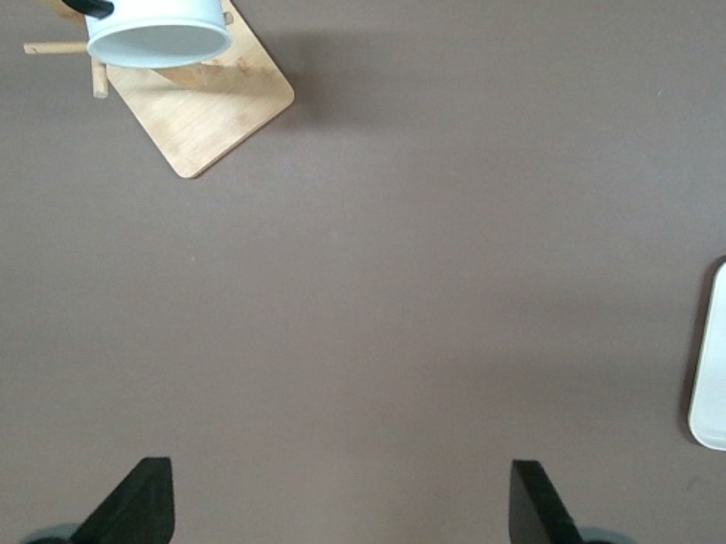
The spot at (17, 290) is how far from the camera?
68.3 centimetres
For this image, is the spot at (448, 45) less than 30 centimetres away from the camera?
nope
how far away is the spot at (312, 392) from the camera in this shot
66.6 centimetres
Guess how far the spot at (306, 157) is from the lens.
64.3 centimetres
Give an estimate of the distance between the spot at (723, 365) and the spot at (17, 290).
81.7 centimetres
Checking: how far is the spot at (306, 157) from the spot at (462, 541)?
48.2 centimetres
Is the spot at (723, 365) more distant from the camera than 30 centimetres?
yep
